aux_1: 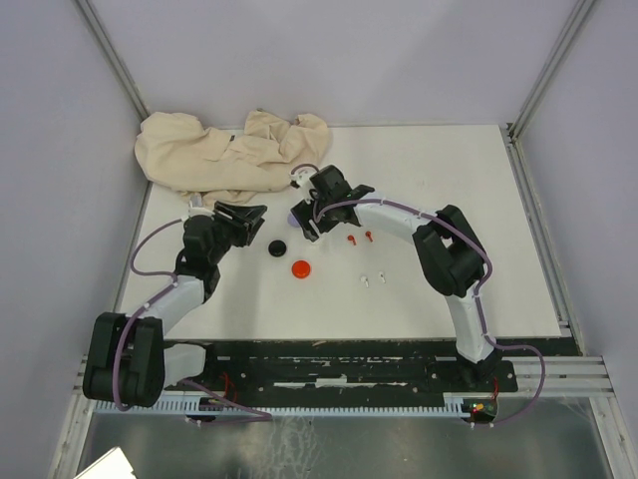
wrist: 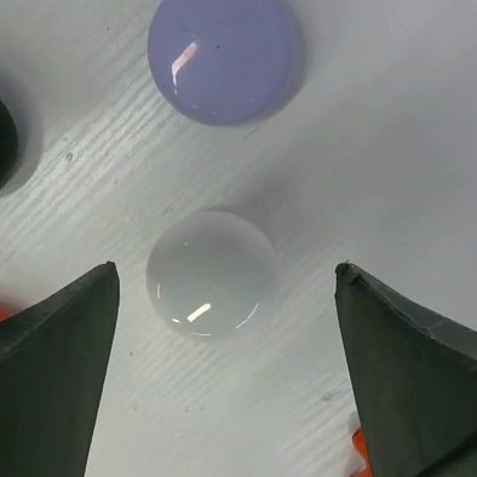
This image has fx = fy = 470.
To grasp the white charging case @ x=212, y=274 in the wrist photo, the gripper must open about 5.2 cm.
